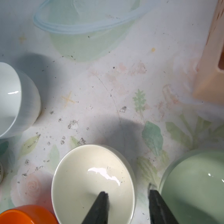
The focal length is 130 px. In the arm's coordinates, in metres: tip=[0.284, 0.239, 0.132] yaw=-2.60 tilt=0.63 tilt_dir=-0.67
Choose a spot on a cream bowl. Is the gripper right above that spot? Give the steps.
Cream bowl: at (90, 182)
Spot straight below the gripper: (144, 164)
Offset right in the image ≈ -0.090 m
Offset up in the image ≈ -0.032 m
Image right, in the arm's axes = (cos(yaw), sin(yaw)) = (cos(-2.60), sin(-2.60)) = (-0.857, -0.516)
Image up, in the arm's axes = (-sin(yaw), cos(yaw)) = (0.516, -0.857)
Move = offset right · image right + offset up · image up = -0.090 · (-0.857, -0.516) + (-0.032) · (0.516, -0.857) = (0.061, 0.074) m
Target = tip + move = (0.284, 0.239) + (0.061, 0.074) = (0.345, 0.313) m
Distance to move = √(0.061² + 0.074²) = 0.096 m
Lined up (within 0.02 m)? 0.096 ≥ 0.02, so no
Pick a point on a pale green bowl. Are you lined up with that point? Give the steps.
Pale green bowl: at (219, 192)
Spot straight below the gripper: (144, 164)
Offset right in the image ≈ 0.105 m
Offset up in the image ≈ -0.031 m
Image right, in the arm's axes = (cos(yaw), sin(yaw)) = (cos(-2.60), sin(-2.60)) = (-0.857, -0.516)
Image up, in the arm's axes = (-sin(yaw), cos(yaw)) = (0.516, -0.857)
Move = offset right · image right + offset up · image up = 0.105 · (-0.857, -0.516) + (-0.031) · (0.516, -0.857) = (-0.106, -0.028) m
Target = tip + move = (0.284, 0.239) + (-0.106, -0.028) = (0.178, 0.211) m
Distance to move = √((-0.106)² + (-0.028)²) = 0.110 m
Lined up (within 0.02 m)? 0.110 ≥ 0.02, so no
